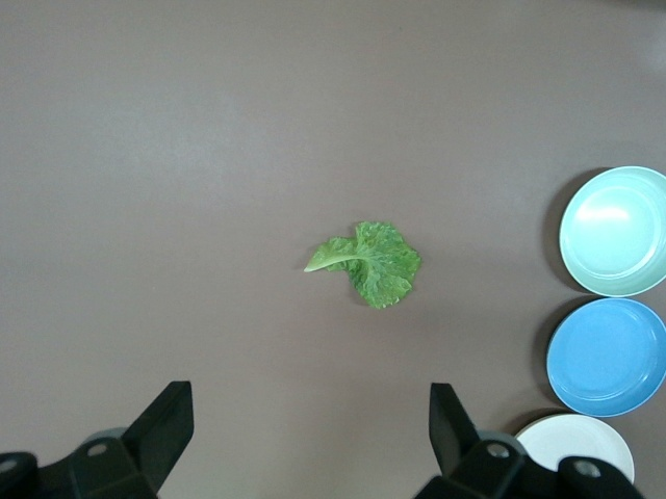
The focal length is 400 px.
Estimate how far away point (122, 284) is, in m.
0.617
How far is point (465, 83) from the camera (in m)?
0.593
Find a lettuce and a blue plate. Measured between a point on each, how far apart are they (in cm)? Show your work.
Lettuce: pixel (380, 262), depth ≈ 60.6 cm
Blue plate: pixel (607, 350), depth ≈ 64.8 cm
Gap across the image ≈ 40.0 cm
Depth gap = 64.8 - 60.6 = 4.2 cm
Distance = √(gap across the image² + depth gap²) = √(40.0² + 4.2²) = 40.2 cm
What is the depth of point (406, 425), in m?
0.664
